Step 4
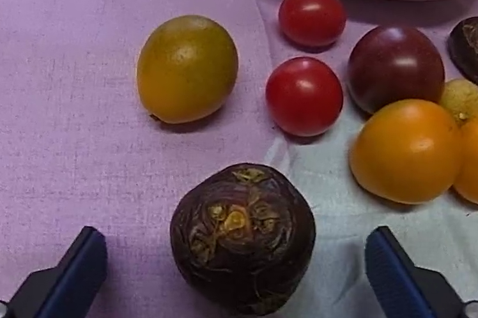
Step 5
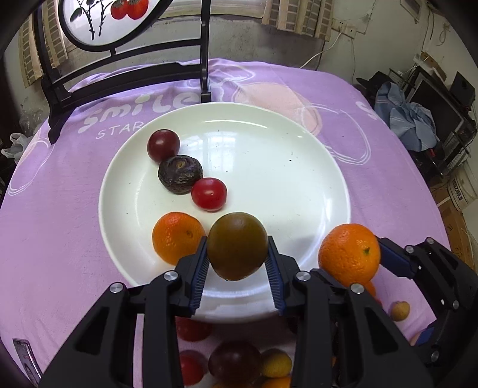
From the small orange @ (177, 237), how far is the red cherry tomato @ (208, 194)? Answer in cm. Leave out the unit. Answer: 4.9
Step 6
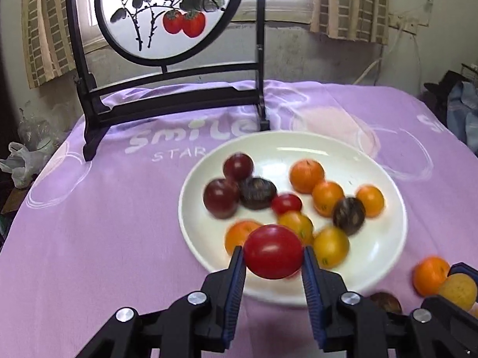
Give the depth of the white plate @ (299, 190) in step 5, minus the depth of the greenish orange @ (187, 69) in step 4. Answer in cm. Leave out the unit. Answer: 6.8
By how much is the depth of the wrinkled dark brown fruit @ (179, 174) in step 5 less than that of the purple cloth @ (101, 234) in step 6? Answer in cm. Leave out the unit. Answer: 7.2
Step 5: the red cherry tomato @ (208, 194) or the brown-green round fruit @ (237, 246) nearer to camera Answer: brown-green round fruit
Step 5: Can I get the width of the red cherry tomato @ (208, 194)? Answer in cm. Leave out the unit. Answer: 3.2
